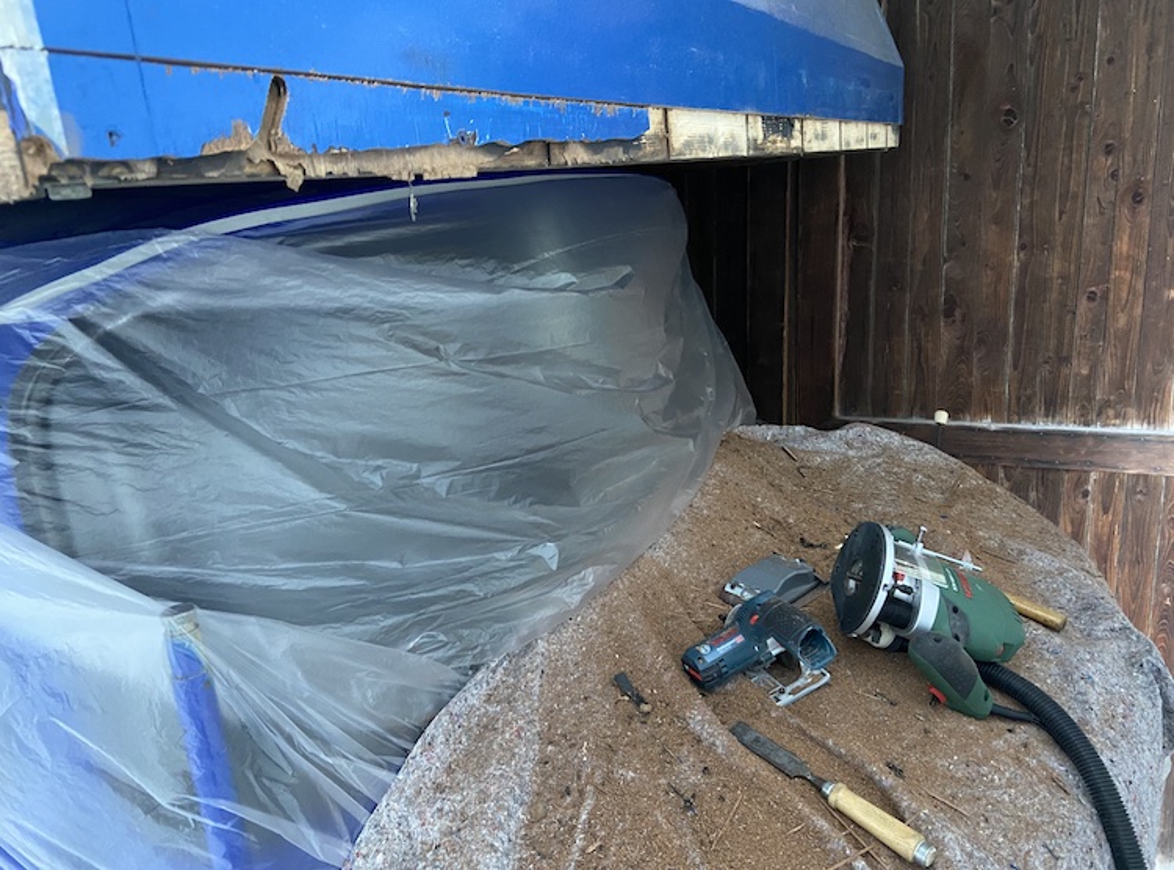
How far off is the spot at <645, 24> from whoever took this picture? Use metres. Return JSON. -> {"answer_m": 1.236}
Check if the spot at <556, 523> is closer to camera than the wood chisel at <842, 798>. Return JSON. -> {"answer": false}
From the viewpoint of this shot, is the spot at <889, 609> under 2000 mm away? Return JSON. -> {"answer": true}
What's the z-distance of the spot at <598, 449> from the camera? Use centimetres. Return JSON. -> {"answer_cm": 163.4}
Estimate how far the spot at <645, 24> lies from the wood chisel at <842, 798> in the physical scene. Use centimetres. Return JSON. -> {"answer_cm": 90.6}
